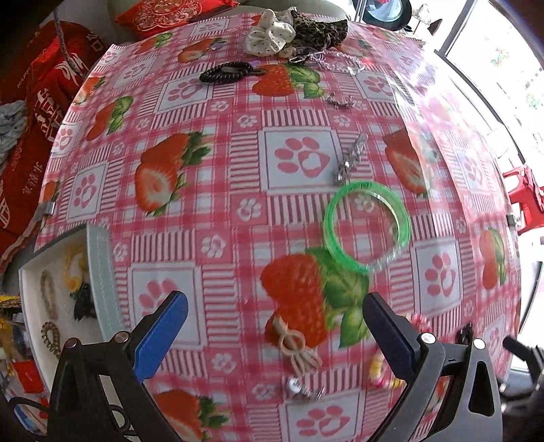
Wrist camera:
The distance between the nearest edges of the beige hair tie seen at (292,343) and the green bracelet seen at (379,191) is 6.0 centimeters.
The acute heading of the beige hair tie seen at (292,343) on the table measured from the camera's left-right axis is 61 deg.
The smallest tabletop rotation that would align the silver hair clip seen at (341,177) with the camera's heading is 34 deg.
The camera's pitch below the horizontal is 74 deg.
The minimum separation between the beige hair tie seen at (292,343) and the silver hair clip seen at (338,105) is 21.2 centimeters.
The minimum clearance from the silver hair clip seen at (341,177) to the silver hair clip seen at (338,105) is 3.9 centimeters.
